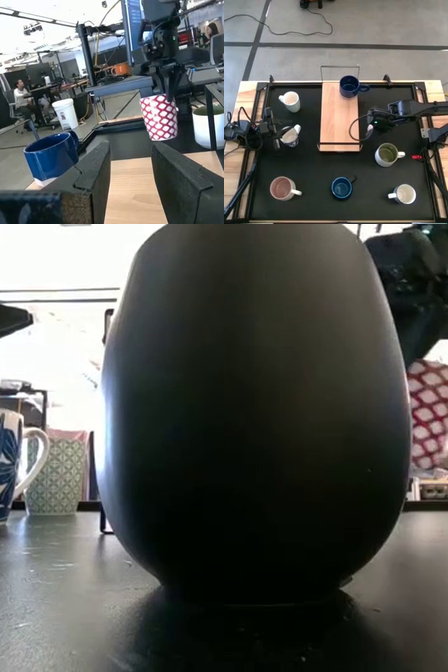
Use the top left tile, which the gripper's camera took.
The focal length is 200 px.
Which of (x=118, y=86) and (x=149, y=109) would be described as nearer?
(x=149, y=109)

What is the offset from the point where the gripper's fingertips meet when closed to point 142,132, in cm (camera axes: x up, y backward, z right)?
(-5.4, -60.7, 9.6)

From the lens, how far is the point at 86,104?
4.334 meters

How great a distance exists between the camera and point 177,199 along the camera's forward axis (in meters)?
0.073

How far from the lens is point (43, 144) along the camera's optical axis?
48.5cm

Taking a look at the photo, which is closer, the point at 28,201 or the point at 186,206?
the point at 28,201

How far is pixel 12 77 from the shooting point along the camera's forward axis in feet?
14.499

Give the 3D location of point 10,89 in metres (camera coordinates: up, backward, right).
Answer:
(0.495, -4.386, -2.204)

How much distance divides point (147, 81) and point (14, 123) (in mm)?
4125

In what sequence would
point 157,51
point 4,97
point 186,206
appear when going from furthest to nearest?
1. point 4,97
2. point 157,51
3. point 186,206

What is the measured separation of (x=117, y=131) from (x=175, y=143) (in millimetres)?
292

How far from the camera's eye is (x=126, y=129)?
31.50 inches

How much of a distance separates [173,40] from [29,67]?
4.550m

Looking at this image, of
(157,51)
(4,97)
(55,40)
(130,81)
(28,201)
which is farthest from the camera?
(55,40)

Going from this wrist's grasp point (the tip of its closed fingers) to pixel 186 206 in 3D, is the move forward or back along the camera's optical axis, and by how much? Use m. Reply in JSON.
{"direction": "back", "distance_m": 0.043}

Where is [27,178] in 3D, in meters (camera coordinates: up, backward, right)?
(-0.800, -2.419, -1.026)

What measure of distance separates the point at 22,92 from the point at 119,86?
3.540m

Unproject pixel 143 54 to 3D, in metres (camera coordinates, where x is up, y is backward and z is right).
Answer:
(0.119, -0.420, 0.065)

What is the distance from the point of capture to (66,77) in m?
4.836

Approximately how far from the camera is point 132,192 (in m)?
0.332

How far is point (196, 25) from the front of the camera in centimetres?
385.6

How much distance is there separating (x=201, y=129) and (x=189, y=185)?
461mm

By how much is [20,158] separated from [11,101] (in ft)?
5.032

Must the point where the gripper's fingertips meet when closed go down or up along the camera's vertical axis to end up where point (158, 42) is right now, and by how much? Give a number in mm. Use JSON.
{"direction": "up", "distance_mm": 164}

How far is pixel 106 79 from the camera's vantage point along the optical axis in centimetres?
130.2

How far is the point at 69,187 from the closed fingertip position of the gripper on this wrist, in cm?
5.5

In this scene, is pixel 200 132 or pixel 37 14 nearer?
pixel 200 132
